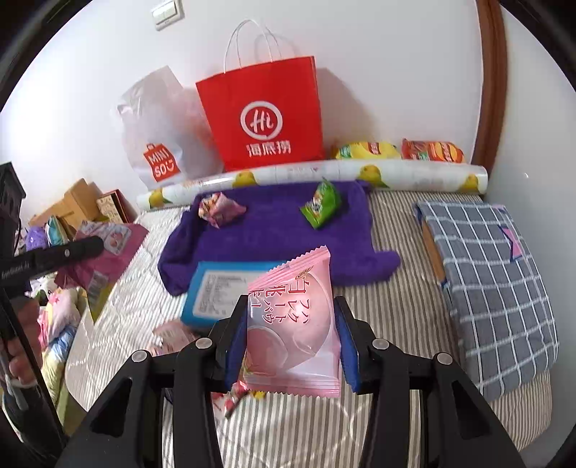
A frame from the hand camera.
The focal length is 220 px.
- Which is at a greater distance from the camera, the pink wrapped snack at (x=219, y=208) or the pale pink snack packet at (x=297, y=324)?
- the pink wrapped snack
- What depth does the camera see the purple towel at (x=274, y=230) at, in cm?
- about 38.5 centimeters
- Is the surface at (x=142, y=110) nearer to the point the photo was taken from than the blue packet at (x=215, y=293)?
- no
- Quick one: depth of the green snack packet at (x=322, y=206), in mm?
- about 363 millimeters
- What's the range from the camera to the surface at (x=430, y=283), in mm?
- about 273 millimeters
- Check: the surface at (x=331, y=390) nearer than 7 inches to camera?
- yes
